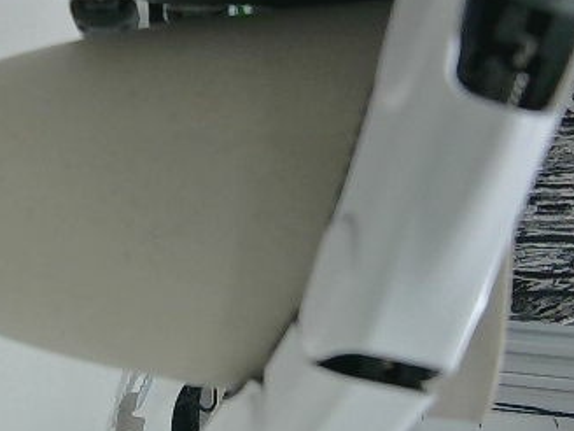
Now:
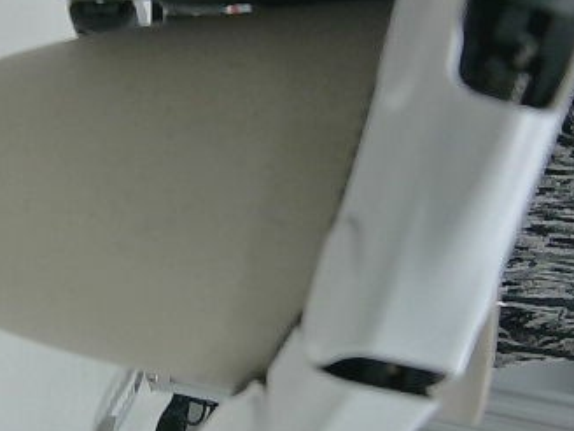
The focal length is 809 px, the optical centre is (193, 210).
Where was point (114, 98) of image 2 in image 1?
moved
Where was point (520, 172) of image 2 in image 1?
on the gripper
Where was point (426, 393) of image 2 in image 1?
on the gripper
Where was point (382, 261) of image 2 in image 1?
moved
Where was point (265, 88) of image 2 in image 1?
moved
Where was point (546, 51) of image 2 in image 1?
on the gripper
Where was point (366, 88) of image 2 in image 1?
on the gripper
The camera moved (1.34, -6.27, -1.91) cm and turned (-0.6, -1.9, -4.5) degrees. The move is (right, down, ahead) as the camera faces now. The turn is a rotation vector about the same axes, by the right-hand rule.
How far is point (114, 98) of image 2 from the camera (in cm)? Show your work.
In image 1: it moved, so can't triangulate
Depth ≈ 12.8 cm
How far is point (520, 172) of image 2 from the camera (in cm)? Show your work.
In image 1: it moves with the camera, so can't triangulate
Depth ≈ 8.2 cm
